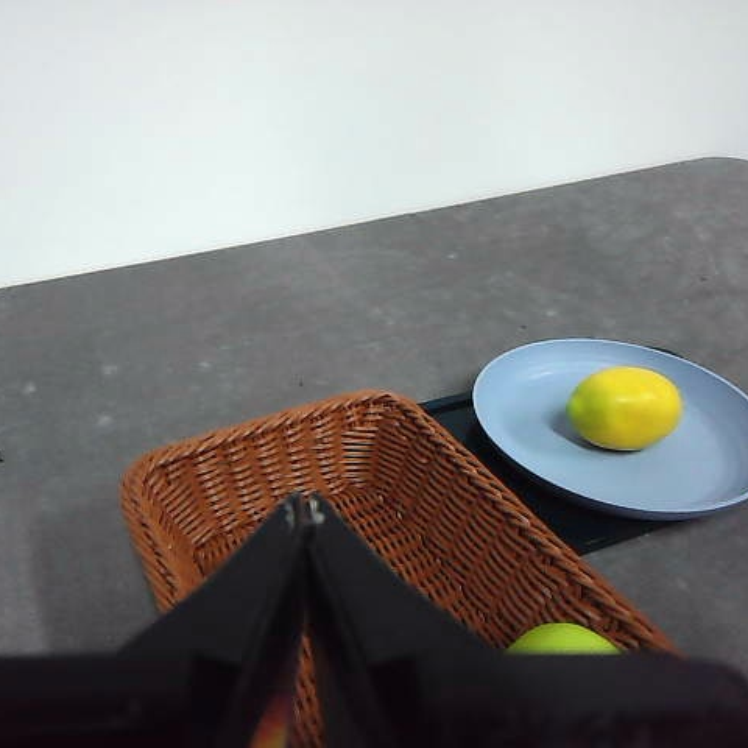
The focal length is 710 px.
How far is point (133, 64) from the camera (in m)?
0.68
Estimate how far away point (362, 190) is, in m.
0.85
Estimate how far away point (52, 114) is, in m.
0.68
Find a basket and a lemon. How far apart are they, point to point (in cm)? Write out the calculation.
Basket: at (385, 469), depth ≈ 46.7 cm
Lemon: at (627, 405), depth ≈ 47.9 cm
Gap in the image plane ≈ 16.9 cm
Depth gap = 47.9 - 46.7 = 1.2 cm
Total distance = √(gap in the image plane² + depth gap²) = √(16.9² + 1.2²) = 16.9 cm
